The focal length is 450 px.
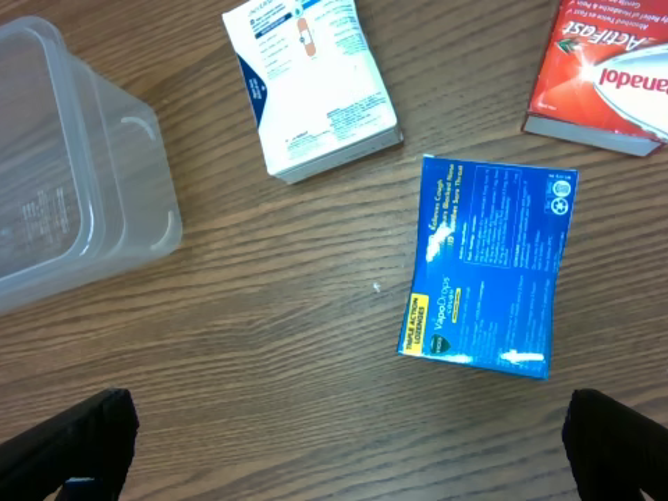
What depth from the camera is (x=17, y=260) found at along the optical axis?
0.351 meters

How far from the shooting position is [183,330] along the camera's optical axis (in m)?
0.315

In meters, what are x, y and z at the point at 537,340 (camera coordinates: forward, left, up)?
(0.228, -0.105, -0.046)

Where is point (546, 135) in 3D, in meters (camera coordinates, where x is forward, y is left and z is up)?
(0.260, -0.124, 0.067)

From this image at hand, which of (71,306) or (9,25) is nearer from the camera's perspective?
(9,25)

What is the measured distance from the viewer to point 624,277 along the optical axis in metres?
0.249

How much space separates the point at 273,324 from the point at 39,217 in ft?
0.672

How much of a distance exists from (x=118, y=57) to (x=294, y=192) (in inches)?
6.87

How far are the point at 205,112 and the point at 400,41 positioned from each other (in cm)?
14.1

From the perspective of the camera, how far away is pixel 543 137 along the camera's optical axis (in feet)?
0.859

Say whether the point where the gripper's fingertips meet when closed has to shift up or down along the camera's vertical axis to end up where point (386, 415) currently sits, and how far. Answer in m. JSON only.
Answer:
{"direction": "down", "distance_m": 0.068}

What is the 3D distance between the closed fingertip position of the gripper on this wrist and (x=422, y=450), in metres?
0.205

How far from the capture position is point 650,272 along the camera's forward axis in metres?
0.246

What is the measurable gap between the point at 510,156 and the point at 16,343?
38.0cm

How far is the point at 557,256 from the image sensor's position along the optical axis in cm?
22.9

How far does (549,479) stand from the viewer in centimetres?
25.5

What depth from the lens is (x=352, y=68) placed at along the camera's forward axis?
0.250 m

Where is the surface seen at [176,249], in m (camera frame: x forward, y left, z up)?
(0.316, 0.110, 0.001)

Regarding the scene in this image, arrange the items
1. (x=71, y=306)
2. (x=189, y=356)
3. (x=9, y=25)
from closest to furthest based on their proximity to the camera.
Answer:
1. (x=9, y=25)
2. (x=189, y=356)
3. (x=71, y=306)

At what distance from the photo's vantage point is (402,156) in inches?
11.10

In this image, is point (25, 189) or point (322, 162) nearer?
point (322, 162)

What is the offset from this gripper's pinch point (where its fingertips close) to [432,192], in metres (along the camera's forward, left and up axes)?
(0.153, -0.052, 0.066)

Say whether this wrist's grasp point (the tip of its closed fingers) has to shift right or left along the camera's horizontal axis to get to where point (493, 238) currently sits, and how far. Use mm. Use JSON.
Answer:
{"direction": "right", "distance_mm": 82}

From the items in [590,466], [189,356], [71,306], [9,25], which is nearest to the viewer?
[590,466]

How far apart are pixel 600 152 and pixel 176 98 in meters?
0.280

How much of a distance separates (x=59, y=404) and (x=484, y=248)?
1.057 feet

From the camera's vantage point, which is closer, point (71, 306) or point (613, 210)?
point (613, 210)
